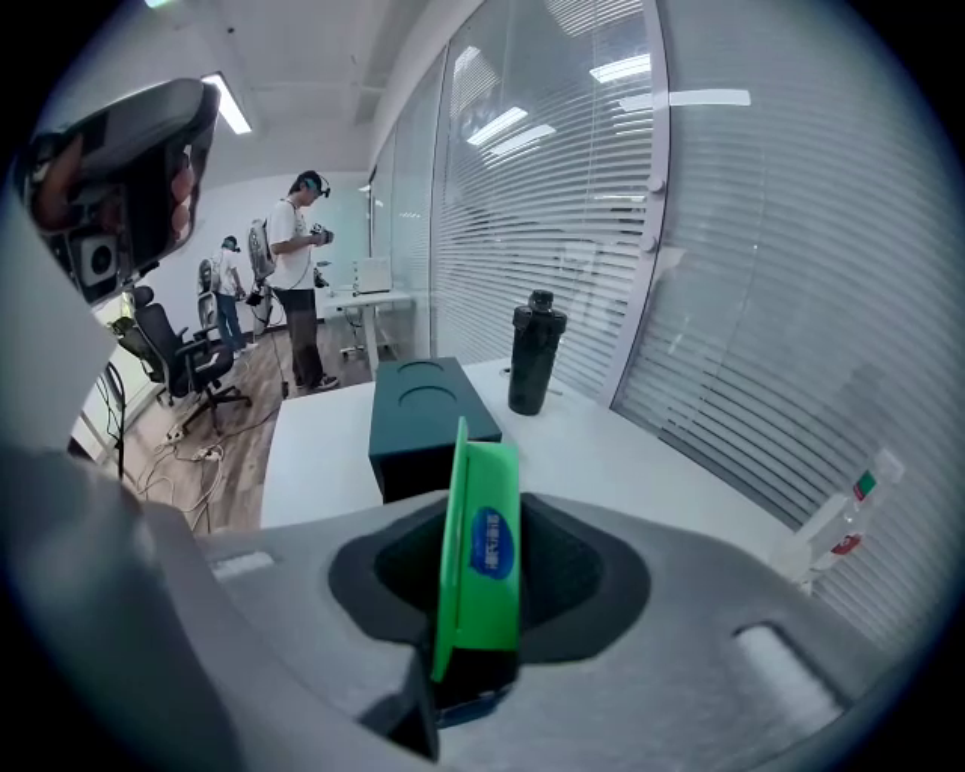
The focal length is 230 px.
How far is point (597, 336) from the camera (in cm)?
45.8
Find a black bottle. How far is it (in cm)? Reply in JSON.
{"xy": [531, 358], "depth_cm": 35.8}
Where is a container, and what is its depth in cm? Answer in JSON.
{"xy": [430, 412], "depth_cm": 28.9}
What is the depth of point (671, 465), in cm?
30.3
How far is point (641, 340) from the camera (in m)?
0.377
